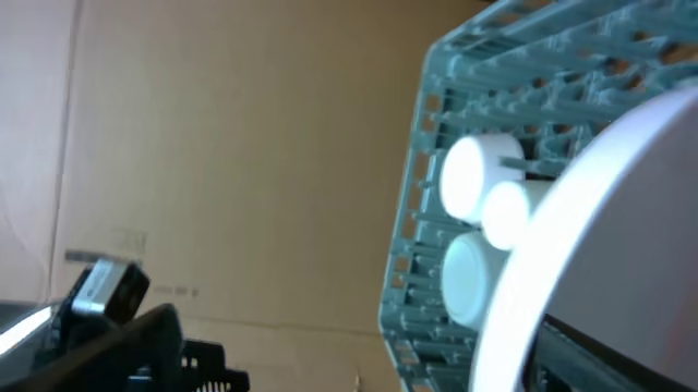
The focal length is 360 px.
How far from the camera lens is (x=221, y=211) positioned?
0.625m

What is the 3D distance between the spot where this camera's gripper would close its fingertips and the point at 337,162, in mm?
541

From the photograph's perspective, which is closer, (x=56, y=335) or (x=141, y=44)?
(x=56, y=335)

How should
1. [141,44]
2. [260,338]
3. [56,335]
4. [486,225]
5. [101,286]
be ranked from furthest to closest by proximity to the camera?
[260,338] → [141,44] → [486,225] → [101,286] → [56,335]

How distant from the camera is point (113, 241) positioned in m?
0.614

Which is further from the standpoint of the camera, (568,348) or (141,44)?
(141,44)

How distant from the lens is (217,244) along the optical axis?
2.073 ft

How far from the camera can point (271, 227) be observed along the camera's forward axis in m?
0.634

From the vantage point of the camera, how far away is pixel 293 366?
0.657m

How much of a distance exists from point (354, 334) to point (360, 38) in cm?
53.5

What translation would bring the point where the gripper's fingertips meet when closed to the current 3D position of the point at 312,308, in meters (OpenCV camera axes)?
(-0.061, 0.176, 0.555)

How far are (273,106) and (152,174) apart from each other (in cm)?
24.0

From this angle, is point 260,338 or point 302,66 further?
point 260,338

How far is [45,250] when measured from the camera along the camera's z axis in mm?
601

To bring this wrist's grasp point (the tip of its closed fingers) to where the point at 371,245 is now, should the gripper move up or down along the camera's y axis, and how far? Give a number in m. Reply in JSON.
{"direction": "down", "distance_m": 0.058}

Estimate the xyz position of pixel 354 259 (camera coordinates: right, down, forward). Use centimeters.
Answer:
(1.7, 11.9, 64.5)

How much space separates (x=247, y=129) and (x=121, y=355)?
1.867 ft

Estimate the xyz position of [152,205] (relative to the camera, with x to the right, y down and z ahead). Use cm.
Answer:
(-33.8, 1.9, 61.3)

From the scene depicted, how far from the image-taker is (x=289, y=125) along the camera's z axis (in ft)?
2.013

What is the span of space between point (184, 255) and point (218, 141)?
0.702 feet

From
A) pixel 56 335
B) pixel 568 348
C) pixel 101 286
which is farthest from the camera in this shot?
pixel 101 286

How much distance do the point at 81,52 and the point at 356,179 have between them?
486 mm

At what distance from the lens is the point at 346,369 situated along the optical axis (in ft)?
2.170

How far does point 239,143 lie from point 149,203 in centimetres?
18.8

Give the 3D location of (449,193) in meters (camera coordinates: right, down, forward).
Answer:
(0.123, -0.001, 0.419)

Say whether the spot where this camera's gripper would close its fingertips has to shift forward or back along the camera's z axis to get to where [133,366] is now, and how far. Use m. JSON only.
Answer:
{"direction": "back", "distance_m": 0.019}

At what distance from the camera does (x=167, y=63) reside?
22.60 inches
